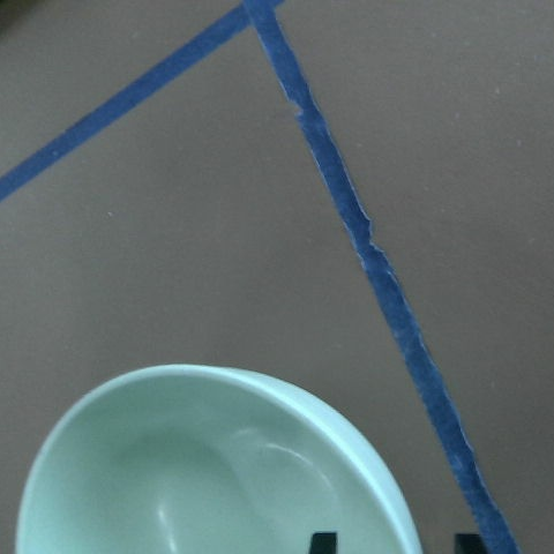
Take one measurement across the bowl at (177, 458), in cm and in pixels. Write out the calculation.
Physical span ≈ 11.2 cm
Edges: (35, 459), (381, 459)
Apparent span = 381 - 35 = 346 px
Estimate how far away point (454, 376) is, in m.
0.182
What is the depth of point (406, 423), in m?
0.188
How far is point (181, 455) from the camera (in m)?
0.202
